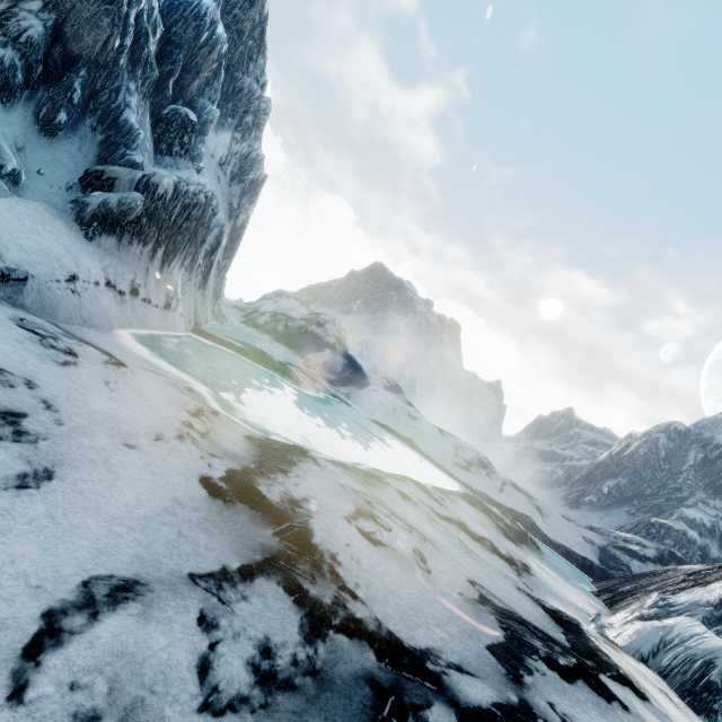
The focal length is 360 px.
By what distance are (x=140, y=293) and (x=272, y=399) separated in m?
6.60

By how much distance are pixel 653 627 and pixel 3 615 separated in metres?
14.8

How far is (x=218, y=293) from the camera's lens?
28.0m

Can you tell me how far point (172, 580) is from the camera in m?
3.23

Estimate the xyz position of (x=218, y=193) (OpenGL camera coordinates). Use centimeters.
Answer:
(-925, 1085, -2339)

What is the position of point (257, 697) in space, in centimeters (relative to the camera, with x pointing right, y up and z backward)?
(-75, -246, -263)

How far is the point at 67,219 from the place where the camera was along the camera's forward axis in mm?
10391

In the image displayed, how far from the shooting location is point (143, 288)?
1311 centimetres

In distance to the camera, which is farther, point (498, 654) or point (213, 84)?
point (213, 84)

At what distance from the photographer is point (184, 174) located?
14.4 meters

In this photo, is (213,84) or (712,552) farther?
(712,552)

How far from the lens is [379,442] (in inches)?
885

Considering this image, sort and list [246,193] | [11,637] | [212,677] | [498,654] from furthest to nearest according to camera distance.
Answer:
[246,193] → [498,654] → [212,677] → [11,637]

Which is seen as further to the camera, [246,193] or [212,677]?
[246,193]

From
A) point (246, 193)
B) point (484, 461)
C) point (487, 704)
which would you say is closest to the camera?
point (487, 704)

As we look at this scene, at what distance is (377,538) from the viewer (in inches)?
223

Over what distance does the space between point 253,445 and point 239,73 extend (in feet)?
98.4

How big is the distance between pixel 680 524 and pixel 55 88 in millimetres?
55532

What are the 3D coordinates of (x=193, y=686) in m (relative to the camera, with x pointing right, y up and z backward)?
(-1.15, -2.24, -2.49)

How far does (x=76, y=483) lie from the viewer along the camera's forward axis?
147 inches

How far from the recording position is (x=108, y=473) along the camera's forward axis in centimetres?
420

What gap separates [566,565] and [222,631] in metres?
27.2

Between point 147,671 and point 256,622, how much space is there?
3.17ft
